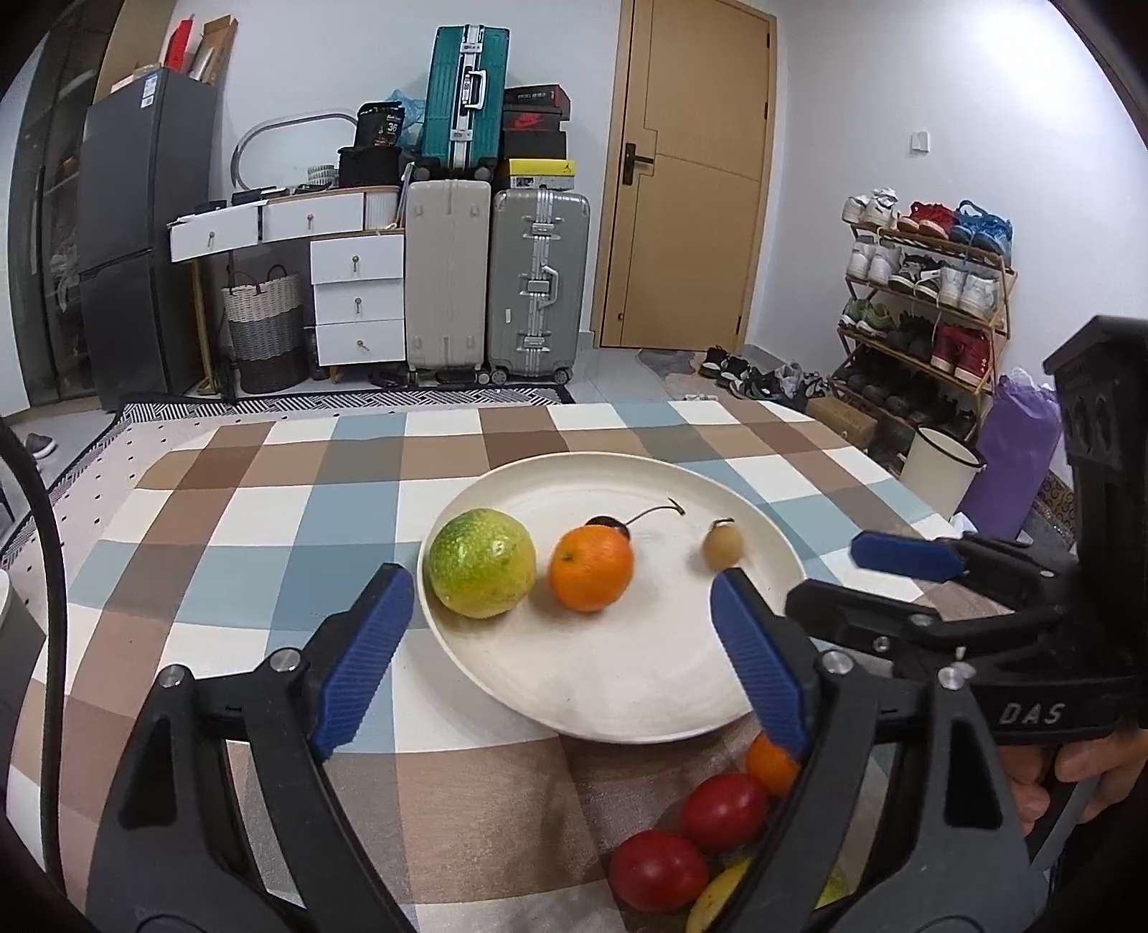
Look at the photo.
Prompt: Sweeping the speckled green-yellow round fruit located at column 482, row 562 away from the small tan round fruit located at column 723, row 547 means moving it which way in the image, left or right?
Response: left

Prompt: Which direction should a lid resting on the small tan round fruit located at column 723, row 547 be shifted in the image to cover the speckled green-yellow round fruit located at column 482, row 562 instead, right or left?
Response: left

